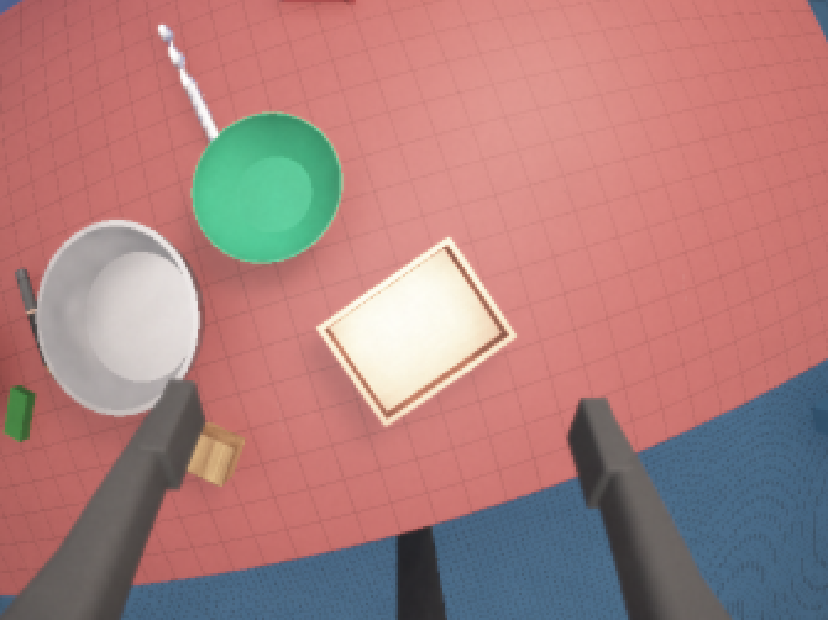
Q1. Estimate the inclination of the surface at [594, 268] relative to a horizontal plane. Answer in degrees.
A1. 0

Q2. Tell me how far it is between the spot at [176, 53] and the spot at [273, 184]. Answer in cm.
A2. 15.2

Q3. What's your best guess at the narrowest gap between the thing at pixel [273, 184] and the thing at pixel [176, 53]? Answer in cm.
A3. 1.7

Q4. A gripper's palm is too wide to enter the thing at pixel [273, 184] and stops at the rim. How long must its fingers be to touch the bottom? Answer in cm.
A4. 3.0

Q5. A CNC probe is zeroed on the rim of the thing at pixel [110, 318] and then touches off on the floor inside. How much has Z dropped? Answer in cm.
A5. 4.6

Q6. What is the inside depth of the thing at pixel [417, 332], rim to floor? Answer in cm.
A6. 3.0

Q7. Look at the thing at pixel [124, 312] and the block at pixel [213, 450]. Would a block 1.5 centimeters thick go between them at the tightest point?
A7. yes

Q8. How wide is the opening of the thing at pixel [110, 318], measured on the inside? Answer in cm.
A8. 13.5

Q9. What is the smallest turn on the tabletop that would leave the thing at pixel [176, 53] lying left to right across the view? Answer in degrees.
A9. 62

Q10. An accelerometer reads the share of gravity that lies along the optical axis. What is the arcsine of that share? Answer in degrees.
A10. 88

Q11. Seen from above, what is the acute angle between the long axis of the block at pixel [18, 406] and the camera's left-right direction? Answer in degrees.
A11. 72

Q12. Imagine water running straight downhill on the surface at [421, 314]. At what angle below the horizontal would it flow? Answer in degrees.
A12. 0

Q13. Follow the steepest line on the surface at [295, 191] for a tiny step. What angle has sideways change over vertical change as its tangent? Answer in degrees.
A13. 90

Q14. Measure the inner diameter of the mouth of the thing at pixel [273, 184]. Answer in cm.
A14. 11.0

